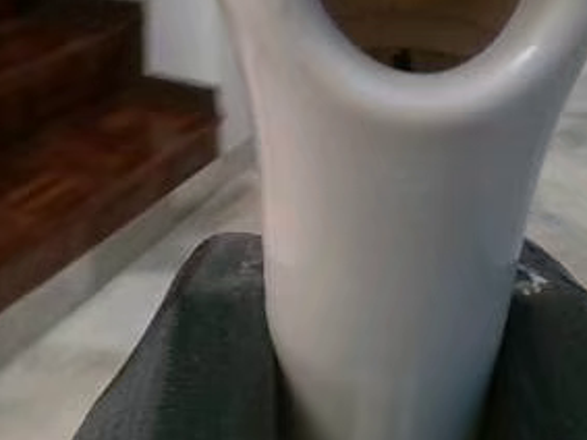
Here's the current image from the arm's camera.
1. I need to know if the broom handle at (409, 189) is closer than 3 cm to the camera. (Y/N)
N.
2. Determine whether the spot at (278, 264) is located at a distance greater than 15 cm from the camera. (Y/N)
N.
3. How much distance separates the camera from the spot at (283, 279) in centimeters?
7 cm.
4. What's the depth of the spot at (388, 414) in this frame in centimeters?
7 cm.
